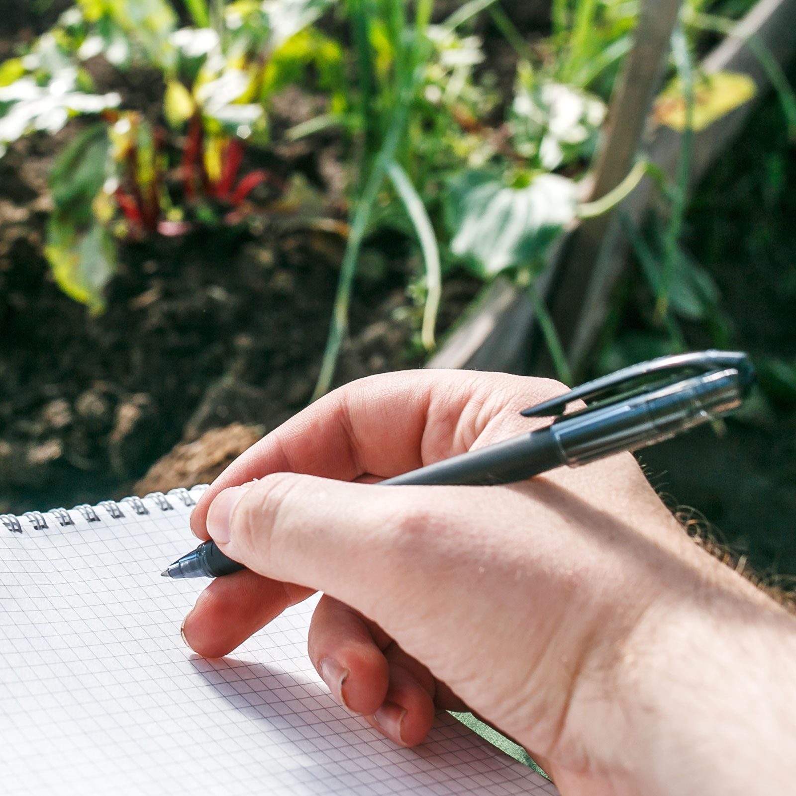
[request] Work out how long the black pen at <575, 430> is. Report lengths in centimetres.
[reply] 13.6 cm.
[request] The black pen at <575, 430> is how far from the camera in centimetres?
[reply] 27.0 cm.
